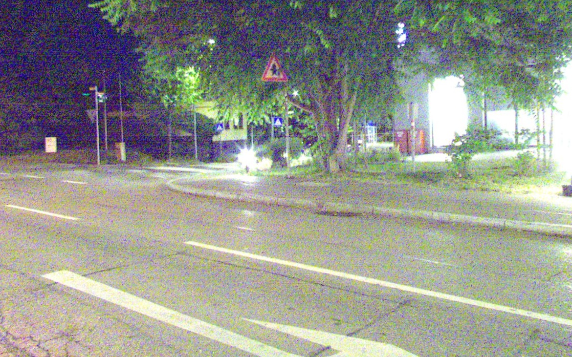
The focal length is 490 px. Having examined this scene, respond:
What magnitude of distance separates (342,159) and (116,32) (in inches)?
255

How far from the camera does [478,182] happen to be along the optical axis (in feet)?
35.3

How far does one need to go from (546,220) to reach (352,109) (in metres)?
6.28

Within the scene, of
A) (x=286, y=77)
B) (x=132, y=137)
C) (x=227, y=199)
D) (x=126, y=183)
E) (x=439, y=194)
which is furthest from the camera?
(x=132, y=137)

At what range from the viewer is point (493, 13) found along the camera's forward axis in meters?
7.92

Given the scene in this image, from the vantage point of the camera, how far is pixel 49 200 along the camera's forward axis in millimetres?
11227

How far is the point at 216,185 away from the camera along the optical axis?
1229cm

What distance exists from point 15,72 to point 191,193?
78.1 ft

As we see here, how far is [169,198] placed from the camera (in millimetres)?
11286

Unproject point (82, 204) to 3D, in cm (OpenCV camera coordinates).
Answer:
(-434, 52, 1064)

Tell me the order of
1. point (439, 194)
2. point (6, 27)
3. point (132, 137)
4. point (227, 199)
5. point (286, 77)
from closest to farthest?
point (439, 194)
point (227, 199)
point (286, 77)
point (6, 27)
point (132, 137)

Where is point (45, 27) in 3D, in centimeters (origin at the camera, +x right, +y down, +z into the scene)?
(-1437, -876, 2884)

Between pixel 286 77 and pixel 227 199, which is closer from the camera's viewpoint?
pixel 227 199

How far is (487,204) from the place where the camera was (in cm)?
808

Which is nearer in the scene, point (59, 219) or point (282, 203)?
point (59, 219)

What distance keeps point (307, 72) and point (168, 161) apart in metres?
21.4

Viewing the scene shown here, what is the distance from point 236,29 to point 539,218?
8088 millimetres

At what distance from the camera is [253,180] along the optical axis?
12.9m

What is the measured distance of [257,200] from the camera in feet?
33.5

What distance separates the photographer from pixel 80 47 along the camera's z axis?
32.4 metres

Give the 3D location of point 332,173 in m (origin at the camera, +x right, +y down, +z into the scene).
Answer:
(1.23, -0.15, 12.92)

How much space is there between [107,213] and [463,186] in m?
7.21

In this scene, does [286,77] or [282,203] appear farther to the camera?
[286,77]
